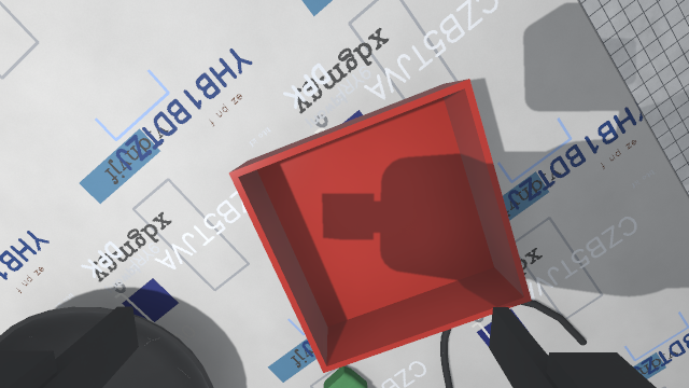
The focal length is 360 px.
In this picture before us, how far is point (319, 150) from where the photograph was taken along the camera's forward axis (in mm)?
221

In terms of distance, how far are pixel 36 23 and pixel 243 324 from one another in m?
0.22

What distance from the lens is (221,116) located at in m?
0.22

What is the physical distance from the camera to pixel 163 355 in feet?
0.83

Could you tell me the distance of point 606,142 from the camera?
0.23 metres

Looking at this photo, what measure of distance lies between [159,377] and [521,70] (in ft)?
1.05

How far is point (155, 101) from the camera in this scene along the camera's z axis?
0.21 m

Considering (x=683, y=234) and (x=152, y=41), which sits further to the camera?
(x=683, y=234)

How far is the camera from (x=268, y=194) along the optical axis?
22.7 centimetres

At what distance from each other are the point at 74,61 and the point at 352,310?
231 mm

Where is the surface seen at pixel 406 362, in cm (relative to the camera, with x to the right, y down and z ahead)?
(4.6, 12.5, 26.5)

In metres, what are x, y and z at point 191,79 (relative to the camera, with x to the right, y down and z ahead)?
(-0.091, -0.068, 0.212)

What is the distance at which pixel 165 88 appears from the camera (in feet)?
0.70

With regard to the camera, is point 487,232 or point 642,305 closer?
point 487,232

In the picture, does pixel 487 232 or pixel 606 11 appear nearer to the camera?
pixel 487 232

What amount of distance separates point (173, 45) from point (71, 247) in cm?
14.8

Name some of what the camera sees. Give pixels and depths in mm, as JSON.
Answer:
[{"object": "tray", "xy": [387, 225], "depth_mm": 235}]

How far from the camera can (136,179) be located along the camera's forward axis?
225 millimetres
